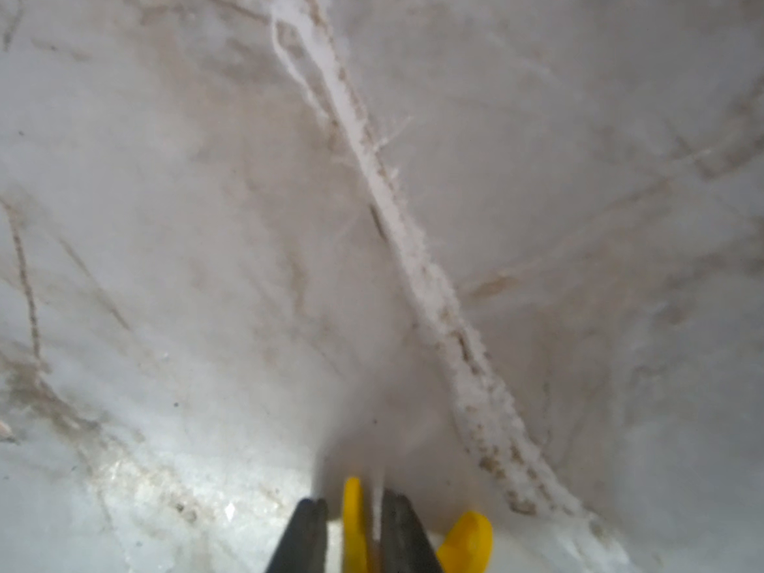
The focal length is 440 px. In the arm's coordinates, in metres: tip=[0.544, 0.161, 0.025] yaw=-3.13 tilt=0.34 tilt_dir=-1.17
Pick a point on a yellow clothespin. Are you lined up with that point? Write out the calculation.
Yellow clothespin: pixel (467, 542)
Going straight down, the gripper lands at: (358, 521)
Error right in the picture: about 0.024 m
Error up in the picture: about -0.001 m
Picture right, in the arm's axes = (cos(yaw), sin(yaw)) = (cos(-3.13), sin(-3.13)) = (-1.000, -0.012)
Picture up, in the arm's axes = (-sin(yaw), cos(yaw)) = (0.012, -1.000)
Move = error right * picture right + error up * picture up = 0.024 * (-1.000, -0.012) + (-0.001) * (0.012, -1.000) = (-0.024, 0.001) m
New position = tip + move = (0.544, 0.161) + (-0.024, 0.001) = (0.520, 0.162) m
Distance to move = sqrt((-0.024)^2 + 0.001^2) = 0.024 m
Lined up (within 0.02 m)? 0.024 >= 0.02, so no
